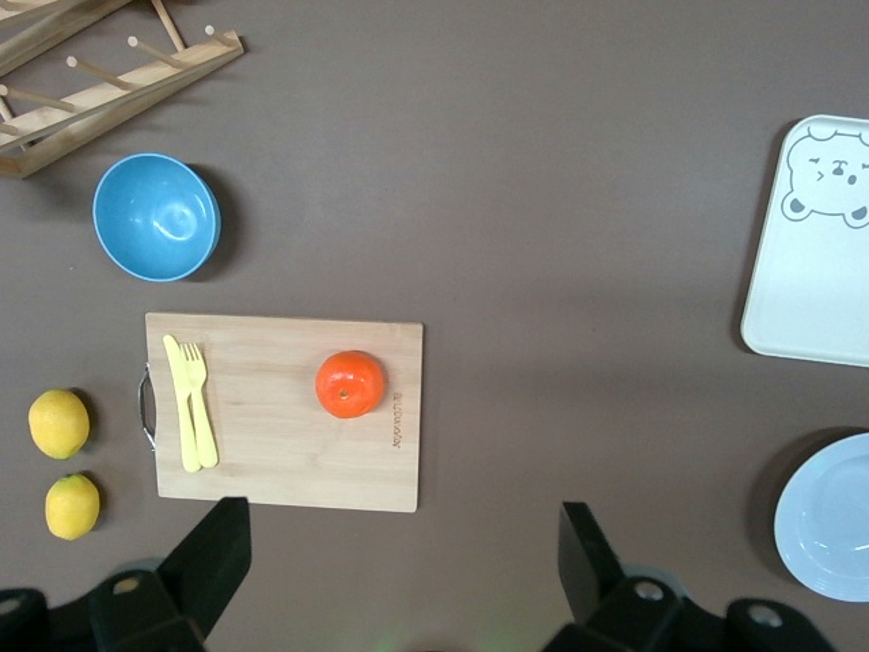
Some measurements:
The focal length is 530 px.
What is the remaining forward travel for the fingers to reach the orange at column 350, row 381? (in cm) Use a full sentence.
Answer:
To be level with the orange at column 350, row 381, the gripper must still advance 40.3 cm.
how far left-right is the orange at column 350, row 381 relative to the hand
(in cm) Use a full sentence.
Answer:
Measured sideways from the fingers, the position of the orange at column 350, row 381 is 8.5 cm left.
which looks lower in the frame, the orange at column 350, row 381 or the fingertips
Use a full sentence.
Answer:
The fingertips are lower in the frame.
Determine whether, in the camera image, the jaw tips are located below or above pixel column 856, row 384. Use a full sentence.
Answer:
In the camera image, the jaw tips are below pixel column 856, row 384.
